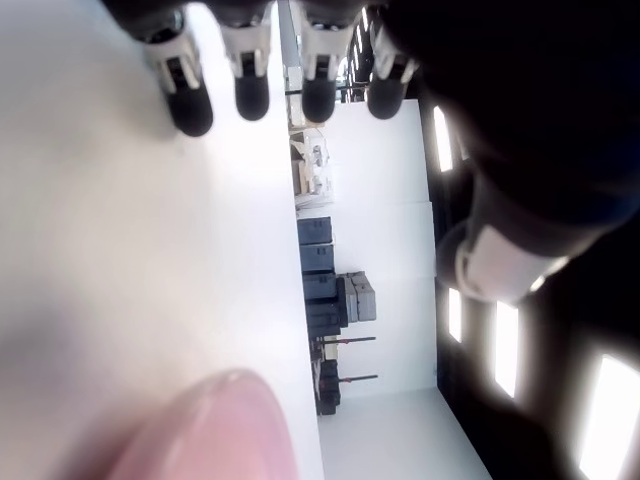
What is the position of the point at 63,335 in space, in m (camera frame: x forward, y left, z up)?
(0.056, 0.041, -0.015)

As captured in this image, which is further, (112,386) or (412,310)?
(412,310)

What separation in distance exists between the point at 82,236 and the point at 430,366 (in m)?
3.629

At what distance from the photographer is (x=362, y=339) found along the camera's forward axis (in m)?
3.454

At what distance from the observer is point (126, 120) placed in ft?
0.266

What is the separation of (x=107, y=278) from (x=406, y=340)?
11.465 feet

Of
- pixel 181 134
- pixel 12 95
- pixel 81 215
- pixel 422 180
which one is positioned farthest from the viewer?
pixel 422 180

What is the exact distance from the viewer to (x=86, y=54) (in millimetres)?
62

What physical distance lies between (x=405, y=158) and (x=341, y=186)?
54.1 cm

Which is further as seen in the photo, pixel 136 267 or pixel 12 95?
pixel 136 267

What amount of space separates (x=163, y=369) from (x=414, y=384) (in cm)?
364.9

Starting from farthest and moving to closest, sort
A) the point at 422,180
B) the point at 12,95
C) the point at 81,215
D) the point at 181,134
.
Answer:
the point at 422,180 > the point at 181,134 > the point at 81,215 > the point at 12,95

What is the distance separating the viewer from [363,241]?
10.875ft

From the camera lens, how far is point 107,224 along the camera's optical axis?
0.241 feet

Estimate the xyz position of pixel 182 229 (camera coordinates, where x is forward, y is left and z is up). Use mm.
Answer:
(115, 39, 3)

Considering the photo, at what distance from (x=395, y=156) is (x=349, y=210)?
55.0 cm

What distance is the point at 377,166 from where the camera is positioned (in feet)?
10.536

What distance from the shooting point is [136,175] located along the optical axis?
0.086 m

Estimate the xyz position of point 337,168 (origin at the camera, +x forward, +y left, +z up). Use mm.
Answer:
(3261, -133, 550)

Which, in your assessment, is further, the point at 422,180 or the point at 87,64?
the point at 422,180

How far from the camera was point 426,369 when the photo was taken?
11.140 feet

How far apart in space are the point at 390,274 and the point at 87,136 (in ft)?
10.886

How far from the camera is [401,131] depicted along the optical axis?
3.124 metres
